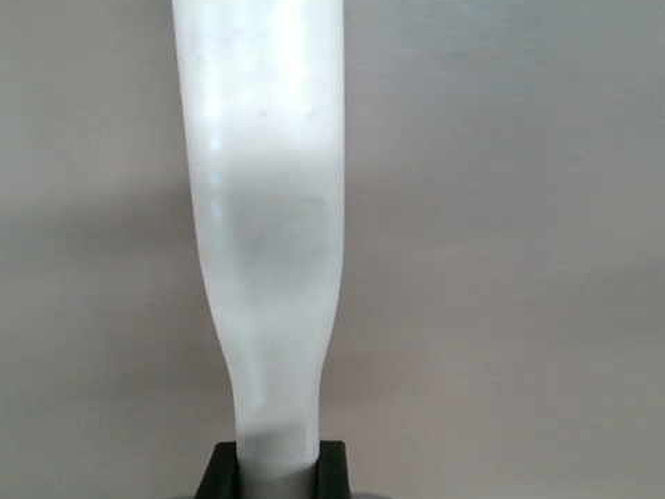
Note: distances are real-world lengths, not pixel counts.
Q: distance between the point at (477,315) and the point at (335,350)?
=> About 7.3 centimeters.
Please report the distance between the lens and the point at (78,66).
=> About 24.0 centimeters.
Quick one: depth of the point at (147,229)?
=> About 25.9 centimeters.
